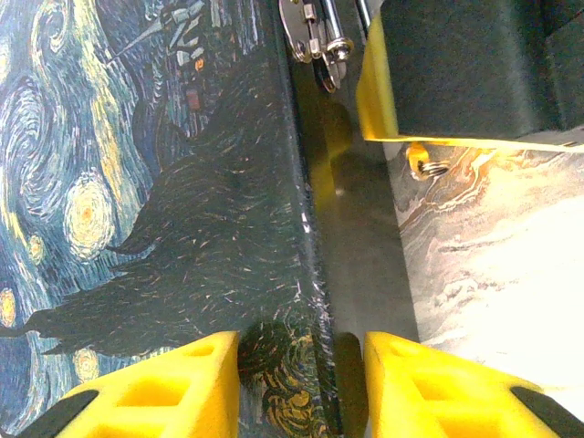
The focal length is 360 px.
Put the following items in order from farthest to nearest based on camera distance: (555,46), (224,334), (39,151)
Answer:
(39,151)
(224,334)
(555,46)

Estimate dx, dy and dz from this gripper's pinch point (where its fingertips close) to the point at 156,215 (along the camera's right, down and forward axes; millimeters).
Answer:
(-42, -36, 10)

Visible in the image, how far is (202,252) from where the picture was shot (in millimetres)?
94

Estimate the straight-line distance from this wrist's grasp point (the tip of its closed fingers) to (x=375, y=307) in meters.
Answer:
0.024

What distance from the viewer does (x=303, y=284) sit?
0.255 ft

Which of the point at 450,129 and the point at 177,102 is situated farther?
the point at 177,102

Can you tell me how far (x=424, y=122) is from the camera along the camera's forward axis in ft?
0.275

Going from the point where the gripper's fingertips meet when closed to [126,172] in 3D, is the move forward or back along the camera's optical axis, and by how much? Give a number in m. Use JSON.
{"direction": "forward", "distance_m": 0.018}

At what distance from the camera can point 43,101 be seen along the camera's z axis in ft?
0.456

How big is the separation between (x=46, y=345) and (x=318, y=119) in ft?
0.440

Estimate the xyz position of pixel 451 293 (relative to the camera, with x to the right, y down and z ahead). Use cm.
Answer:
(6.3, 3.0, 14.5)

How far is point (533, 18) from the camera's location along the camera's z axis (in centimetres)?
6.6

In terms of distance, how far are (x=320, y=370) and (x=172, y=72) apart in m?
0.087

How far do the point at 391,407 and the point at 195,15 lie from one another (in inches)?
4.17

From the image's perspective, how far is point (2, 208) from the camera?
158 mm

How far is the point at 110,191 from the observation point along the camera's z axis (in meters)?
0.115

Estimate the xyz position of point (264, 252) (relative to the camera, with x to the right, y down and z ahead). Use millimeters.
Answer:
(-7, 8, 83)

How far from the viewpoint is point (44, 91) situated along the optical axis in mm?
139

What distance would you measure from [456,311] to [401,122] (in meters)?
0.090

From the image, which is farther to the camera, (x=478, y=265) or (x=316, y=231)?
(x=478, y=265)

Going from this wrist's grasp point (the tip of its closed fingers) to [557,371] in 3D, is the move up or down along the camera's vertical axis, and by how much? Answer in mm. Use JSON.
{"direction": "down", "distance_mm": 19}

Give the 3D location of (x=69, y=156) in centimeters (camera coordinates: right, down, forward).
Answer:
(-8.2, -2.3, 12.8)

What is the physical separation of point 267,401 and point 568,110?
86 mm

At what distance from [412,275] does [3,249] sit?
18.0cm

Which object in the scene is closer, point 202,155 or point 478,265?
point 202,155

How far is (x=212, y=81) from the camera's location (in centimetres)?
9.2

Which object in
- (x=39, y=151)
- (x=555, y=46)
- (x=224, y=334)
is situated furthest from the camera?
(x=39, y=151)
